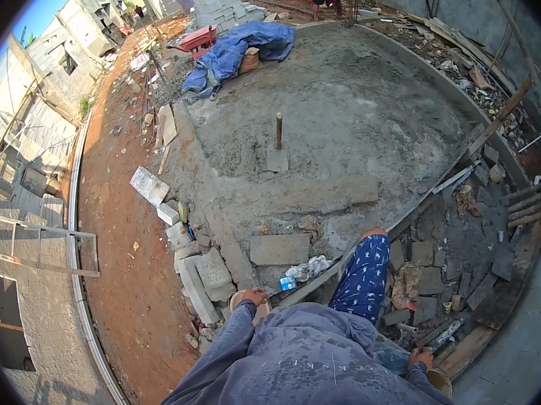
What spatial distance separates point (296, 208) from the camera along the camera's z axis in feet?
4.795

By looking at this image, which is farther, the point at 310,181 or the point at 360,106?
the point at 360,106

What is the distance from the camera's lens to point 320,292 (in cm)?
137.0

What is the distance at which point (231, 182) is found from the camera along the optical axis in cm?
161.2

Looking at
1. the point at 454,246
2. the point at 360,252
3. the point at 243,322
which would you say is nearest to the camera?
the point at 243,322

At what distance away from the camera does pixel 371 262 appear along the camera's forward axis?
1.841 feet

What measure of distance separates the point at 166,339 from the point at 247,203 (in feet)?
4.947

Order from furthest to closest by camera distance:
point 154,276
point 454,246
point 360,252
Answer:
point 154,276
point 454,246
point 360,252

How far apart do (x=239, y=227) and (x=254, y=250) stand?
0.695 ft

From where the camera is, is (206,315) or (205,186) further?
(205,186)

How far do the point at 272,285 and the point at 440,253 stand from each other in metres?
1.336

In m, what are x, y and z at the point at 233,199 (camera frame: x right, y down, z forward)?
(-0.273, -0.021, 1.530)

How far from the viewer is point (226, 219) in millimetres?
1534

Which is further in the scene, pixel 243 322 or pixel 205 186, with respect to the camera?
pixel 205 186

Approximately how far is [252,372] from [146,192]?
2251 millimetres

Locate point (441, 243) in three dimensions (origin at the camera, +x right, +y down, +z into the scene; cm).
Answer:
(136.2, 32.0, 122.6)

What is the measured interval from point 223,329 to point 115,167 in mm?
3064

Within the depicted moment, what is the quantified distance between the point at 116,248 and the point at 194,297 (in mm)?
1420

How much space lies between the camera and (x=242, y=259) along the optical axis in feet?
4.635

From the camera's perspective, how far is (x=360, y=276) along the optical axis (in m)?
0.559

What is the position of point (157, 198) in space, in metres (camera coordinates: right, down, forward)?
(-1.158, -0.042, 1.899)

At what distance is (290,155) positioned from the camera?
167.0 cm

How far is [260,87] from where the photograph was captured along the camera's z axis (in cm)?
209.9
